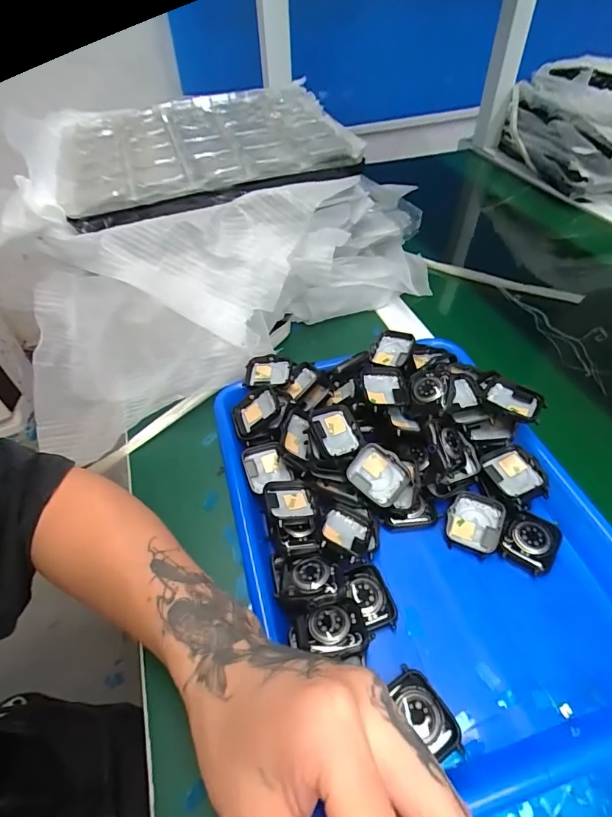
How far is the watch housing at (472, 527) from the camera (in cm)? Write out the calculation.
Edges: (446, 513), (502, 531)
Physical size ≈ 4.5 cm
Size in pixels = √((502 − 446)² + (531 − 513)²) = 59 px
Focal length ≈ 430 px
Depth = focal length × physical size / size in pixels = 430 × 4.5 / 59 = 32.8 cm
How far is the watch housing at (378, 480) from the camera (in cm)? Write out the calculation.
Edges: (356, 455), (402, 494)
Physical size ≈ 4.7 cm
Size in pixels = √((402 − 356)² + (494 − 455)²) = 60 px
Depth = focal length × physical size / size in pixels = 430 × 4.7 / 60 = 33.7 cm
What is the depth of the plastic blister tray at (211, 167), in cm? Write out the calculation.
Edges: (57, 204), (359, 138)
Physical size ≈ 36.8 cm
Size in pixels = √((359 − 57)² + (204 − 138)²) = 309 px
Depth = focal length × physical size / size in pixels = 430 × 36.8 / 309 = 51.2 cm
